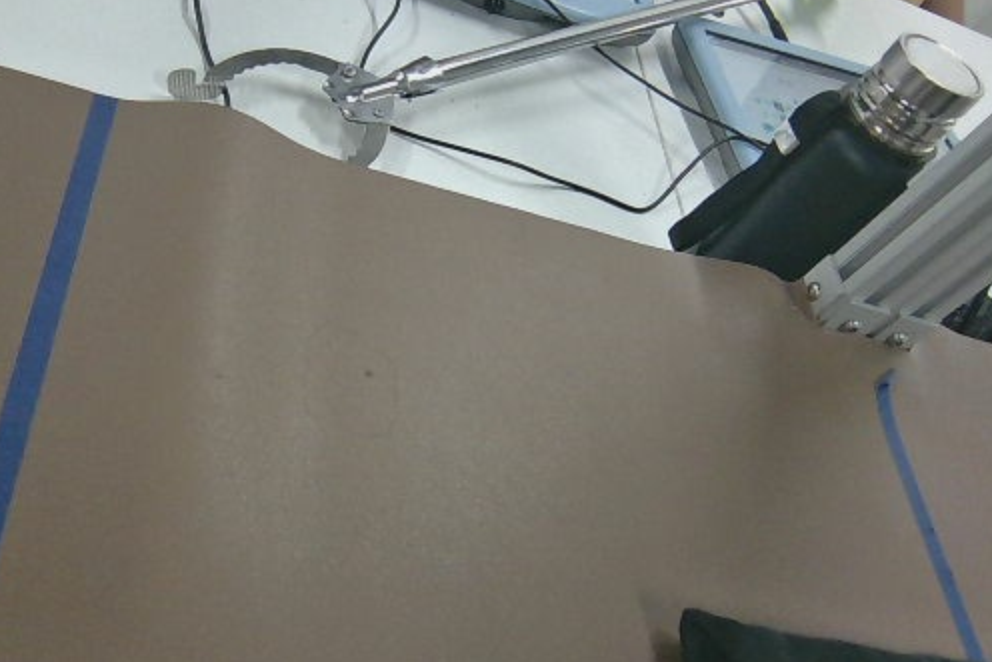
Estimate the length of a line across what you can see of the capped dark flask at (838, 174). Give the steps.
Physical size: about 6.5 cm
Opposite edges: (788, 122), (876, 214)
Apparent size = sqrt((876 - 788)^2 + (214 - 122)^2) = 127 px
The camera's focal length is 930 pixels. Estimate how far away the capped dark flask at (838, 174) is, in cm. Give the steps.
Depth = focal length * physical size / apparent size = 930 * 6.5 / 127 = 47.6 cm
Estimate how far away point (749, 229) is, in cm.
51.2
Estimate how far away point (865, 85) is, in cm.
46.2
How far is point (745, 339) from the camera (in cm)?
46.2
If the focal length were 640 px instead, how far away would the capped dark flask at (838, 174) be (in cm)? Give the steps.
Depth = focal length * physical size / apparent size = 640 * 6.5 / 127 = 32.8 cm
